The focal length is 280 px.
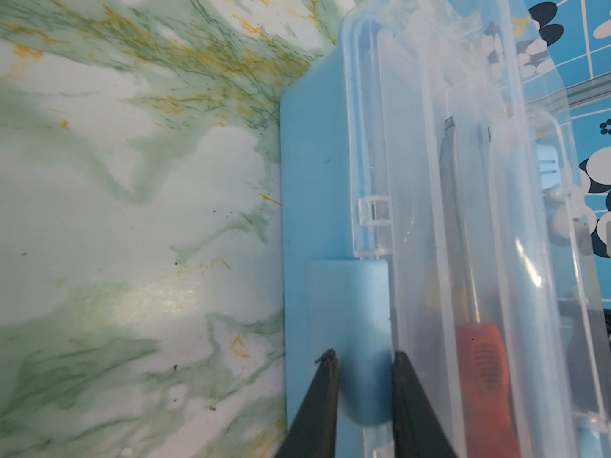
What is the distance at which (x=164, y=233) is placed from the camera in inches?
5.46

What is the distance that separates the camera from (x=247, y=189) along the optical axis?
0.162 metres

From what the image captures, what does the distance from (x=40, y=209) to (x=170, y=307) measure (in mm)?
54

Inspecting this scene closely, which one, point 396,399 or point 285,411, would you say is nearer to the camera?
point 396,399

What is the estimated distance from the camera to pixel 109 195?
0.423ft

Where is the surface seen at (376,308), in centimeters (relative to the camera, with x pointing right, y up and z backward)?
(2.3, -2.3, -8.8)

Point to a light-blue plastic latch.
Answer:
[348,310]

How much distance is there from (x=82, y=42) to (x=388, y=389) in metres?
0.164

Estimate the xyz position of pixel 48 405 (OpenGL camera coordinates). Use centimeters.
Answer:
(-8.1, -5.3, -11.8)

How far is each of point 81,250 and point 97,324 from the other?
0.086ft

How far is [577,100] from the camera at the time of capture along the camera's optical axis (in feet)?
1.683

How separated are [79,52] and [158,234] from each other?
72mm

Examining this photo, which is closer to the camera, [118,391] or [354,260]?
[354,260]

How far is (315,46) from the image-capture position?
0.197 meters

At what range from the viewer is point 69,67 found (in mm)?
125

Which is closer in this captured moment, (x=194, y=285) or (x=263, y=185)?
(x=194, y=285)

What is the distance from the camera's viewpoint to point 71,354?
0.122 meters

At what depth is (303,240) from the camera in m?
0.147
